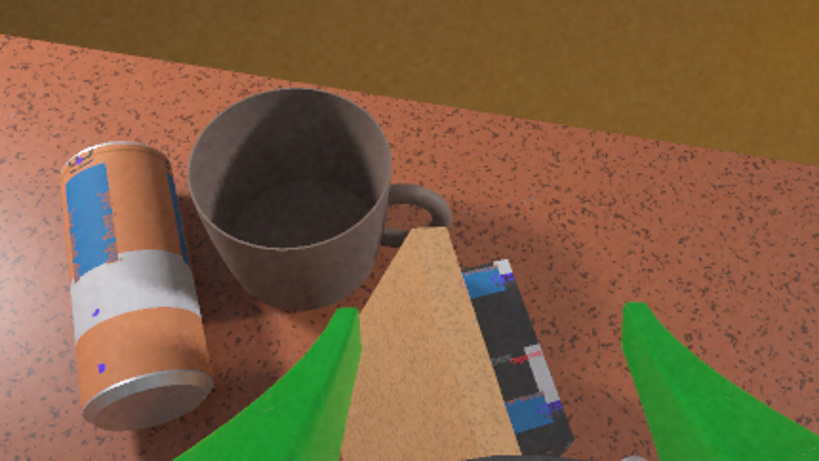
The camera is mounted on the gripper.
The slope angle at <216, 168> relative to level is 87°.
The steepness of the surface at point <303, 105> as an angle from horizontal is 88°.
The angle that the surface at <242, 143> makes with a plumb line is 4°.
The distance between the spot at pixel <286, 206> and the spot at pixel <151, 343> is 11.8 cm.
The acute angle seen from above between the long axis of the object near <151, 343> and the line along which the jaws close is 70°.
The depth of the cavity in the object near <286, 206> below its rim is 7.4 cm.
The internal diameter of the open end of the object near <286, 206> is 9.1 cm.
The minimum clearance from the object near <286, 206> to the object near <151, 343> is 1.4 cm.
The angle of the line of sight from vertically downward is 30°.
